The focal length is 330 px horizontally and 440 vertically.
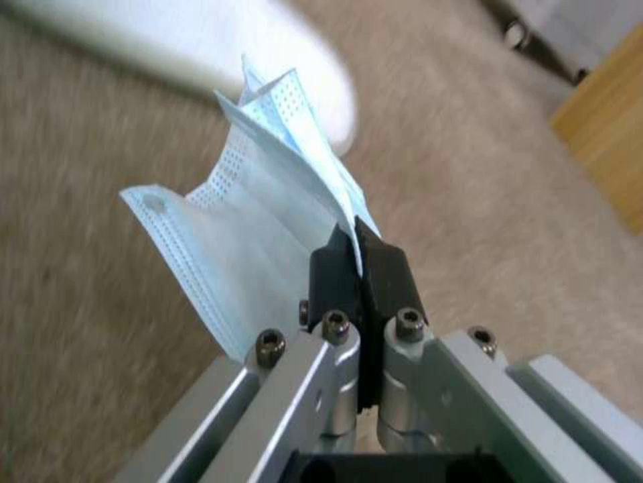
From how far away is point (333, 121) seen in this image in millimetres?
288

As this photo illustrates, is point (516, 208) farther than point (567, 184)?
No

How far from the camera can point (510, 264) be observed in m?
0.38

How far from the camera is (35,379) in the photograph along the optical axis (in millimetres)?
133

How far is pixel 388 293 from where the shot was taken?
10.7 cm

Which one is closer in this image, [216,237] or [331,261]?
[331,261]

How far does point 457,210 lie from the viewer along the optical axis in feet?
1.21

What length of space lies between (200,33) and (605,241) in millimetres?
697

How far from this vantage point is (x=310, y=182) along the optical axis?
0.14m

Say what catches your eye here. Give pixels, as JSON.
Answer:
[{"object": "mask", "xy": [268, 202]}]

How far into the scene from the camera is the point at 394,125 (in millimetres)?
387

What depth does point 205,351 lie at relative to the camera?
6.57 inches

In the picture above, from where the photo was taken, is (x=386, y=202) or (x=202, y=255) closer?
(x=202, y=255)

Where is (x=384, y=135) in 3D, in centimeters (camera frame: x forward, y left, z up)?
(36.6, -7.0, 8.9)

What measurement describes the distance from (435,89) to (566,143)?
37.9 cm

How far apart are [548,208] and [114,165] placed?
58.3 cm

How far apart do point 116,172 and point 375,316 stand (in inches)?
6.54

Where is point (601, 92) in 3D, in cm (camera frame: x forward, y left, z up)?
(61.9, -53.8, 21.4)
